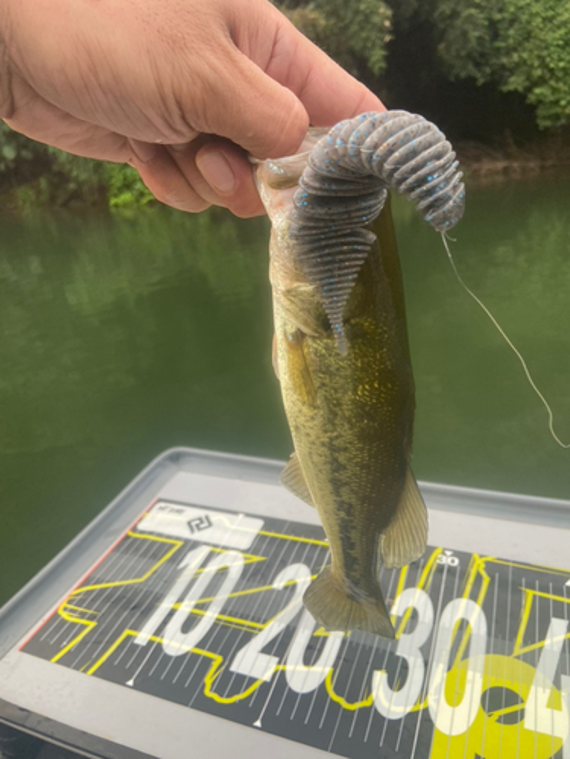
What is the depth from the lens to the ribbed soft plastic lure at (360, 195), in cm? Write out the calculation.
Edges: (436, 125), (303, 273)
True span across the view ≈ 6.7 cm
Span in the image = √((436 − 303)² + (273 − 125)²) = 199 px
Focal length ≈ 580 px
Distance = focal length × true span ÷ span in the image = 580 × 6.7 ÷ 199 = 19.5 cm
